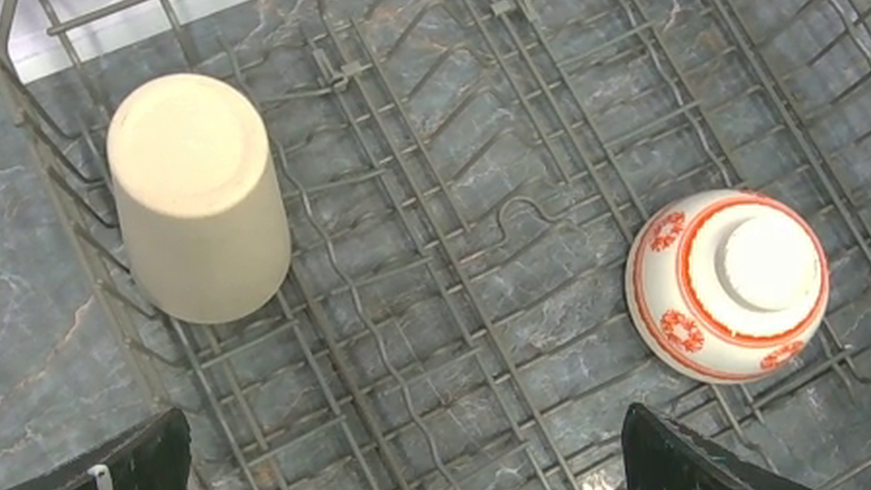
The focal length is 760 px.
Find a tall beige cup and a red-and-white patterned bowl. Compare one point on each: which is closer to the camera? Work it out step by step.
Tall beige cup: pixel (202, 217), depth: about 28.9 cm
Red-and-white patterned bowl: pixel (726, 270), depth: about 38.5 cm
Comparison: 28.9 < 38.5
Answer: tall beige cup
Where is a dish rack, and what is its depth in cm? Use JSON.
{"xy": [486, 97], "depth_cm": 46.6}
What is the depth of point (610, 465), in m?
0.43
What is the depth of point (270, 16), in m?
0.46
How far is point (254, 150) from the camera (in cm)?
29.8
